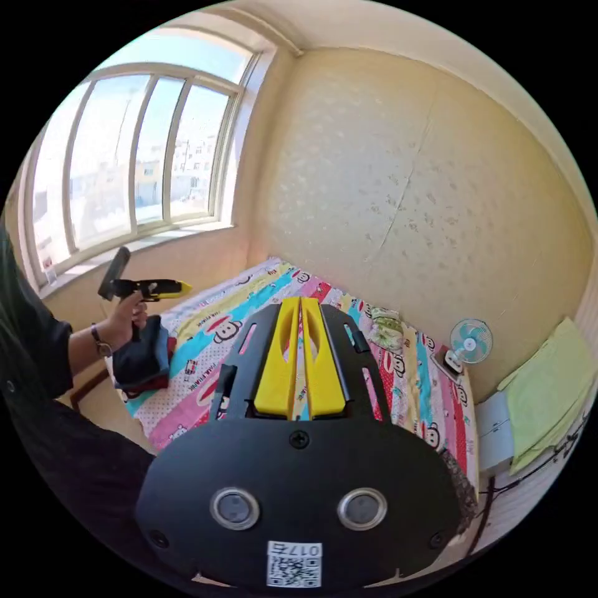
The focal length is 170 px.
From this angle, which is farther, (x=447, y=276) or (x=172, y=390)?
(x=447, y=276)

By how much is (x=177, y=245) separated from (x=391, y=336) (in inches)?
74.15

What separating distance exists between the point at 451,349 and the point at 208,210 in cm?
292.0

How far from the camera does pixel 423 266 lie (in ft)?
4.104

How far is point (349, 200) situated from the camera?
1.326 m

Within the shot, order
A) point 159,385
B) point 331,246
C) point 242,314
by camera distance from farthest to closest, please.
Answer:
point 331,246, point 242,314, point 159,385

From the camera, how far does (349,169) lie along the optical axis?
3.951 feet

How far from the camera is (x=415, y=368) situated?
3.574 ft

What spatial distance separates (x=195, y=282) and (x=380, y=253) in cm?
175.6

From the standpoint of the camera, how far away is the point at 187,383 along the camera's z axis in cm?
66.4

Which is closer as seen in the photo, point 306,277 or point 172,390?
point 172,390

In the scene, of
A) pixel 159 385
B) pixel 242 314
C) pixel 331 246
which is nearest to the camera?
pixel 159 385

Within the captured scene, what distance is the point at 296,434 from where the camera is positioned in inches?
1.82

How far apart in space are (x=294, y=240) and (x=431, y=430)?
6.380 ft

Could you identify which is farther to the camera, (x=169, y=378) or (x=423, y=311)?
(x=423, y=311)

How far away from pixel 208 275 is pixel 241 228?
0.631m

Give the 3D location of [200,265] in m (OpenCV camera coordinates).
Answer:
(-0.939, -0.383, 1.509)

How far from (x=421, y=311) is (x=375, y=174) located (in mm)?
1295

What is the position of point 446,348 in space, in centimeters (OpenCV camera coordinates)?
(150.8, 43.5, 134.9)

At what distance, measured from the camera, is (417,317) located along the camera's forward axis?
1445 millimetres

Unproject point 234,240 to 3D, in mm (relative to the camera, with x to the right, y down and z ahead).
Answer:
(-699, -710, 1769)

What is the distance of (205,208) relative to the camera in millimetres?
1517

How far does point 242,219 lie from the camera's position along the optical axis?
1717 mm
